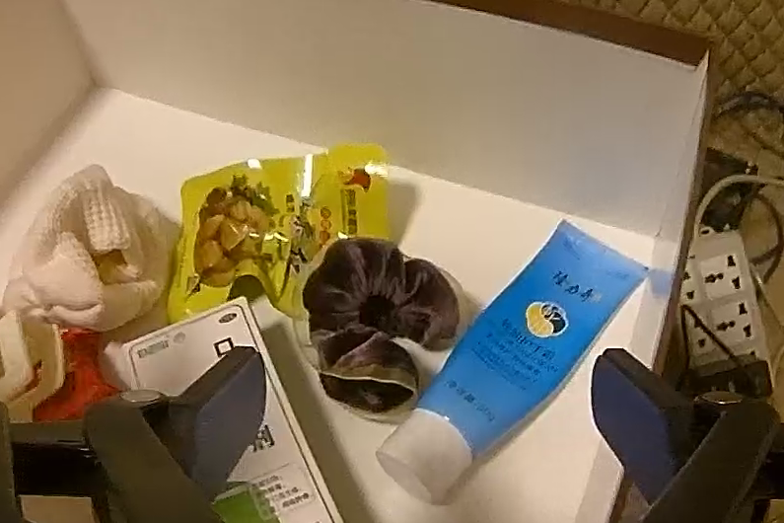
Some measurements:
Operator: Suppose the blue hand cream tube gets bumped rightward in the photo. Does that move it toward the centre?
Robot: No
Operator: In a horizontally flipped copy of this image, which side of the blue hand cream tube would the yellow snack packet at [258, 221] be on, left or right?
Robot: Right
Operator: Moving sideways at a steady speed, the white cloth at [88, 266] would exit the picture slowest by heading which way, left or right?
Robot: Right
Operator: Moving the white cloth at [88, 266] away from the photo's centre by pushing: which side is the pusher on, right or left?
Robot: Right
